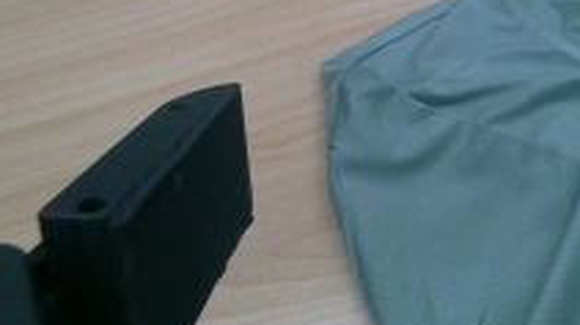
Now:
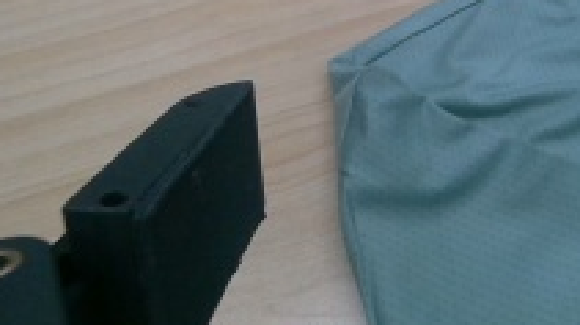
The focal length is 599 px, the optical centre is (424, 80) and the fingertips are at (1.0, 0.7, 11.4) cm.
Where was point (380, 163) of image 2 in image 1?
[361, 139]
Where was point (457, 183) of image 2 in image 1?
[421, 153]
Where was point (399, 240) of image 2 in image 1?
[375, 198]
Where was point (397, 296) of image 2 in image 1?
[372, 237]
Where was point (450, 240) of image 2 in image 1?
[415, 197]
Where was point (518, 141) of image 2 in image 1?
[471, 122]
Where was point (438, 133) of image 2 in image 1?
[407, 116]
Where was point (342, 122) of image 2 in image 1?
[331, 110]
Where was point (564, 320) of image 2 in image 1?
[503, 257]
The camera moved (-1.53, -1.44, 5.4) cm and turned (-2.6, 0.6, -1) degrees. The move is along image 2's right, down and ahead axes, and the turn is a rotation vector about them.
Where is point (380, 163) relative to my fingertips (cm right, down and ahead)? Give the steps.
In image 1: (361, 139)
Lens distortion: small
Corrected for the turn = (361, 139) rotated by (2.6, -0.6, 1) degrees = (354, 111)
Disparity in y = 111 − 163 = -52 px
Pixels from centre = 111 − 80 = 31 px
Depth = (focal length × move down − pixels from centre × move ahead) / disparity = (599 × (-1.44) − 31 × 5.4) / (-52) = (-862.56 − 167.4) / (-52) = -1029.96 / (-52) = 19.8 cm
Right of the camera = (x − centre x) × depth / focal length = (380 − 424) × 19.8 / 599 = -1.5 cm
Down from the camera = (y − centre y) × depth / focal length = (163 − 80) × 19.8 / 599 = 2.7 cm
From the fingertips = (right, down, depth) − fingertips = (-1.5, 2.7, 19.8) − (1.0, 0.7, 11.4) = (-2.5, 2.0, 8.4) cm
Between the fingers? no
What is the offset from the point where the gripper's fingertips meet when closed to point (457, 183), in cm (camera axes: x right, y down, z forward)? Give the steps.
In image 1: (421, 153)
Lens distortion: small
Corrected for the turn = (421, 153) rotated by (2.6, -0.6, 1) degrees = (414, 125)
Disparity in y = 125 − 183 = -58 px
Pixels from centre = 125 − 80 = 45 px
Depth = (focal length × move down − pixels from centre × move ahead) / disparity = (599 × (-1.44) − 45 × 5.4) / (-58) = (-862.56 − 243) / (-58) = -1105.56 / (-58) = 19.1 cm
Right of the camera = (x − centre x) × depth / focal length = (457 − 424) × 19.1 / 599 = 1.1 cm
Down from the camera = (y − centre y) × depth / focal length = (183 − 80) × 19.1 / 599 = 3.3 cm
From the fingertips = (right, down, depth) − fingertips = (1.1, 3.3, 19.1) − (1.0, 0.7, 11.4) = (0.1, 2.6, 7.7) cm
Between the fingers? no
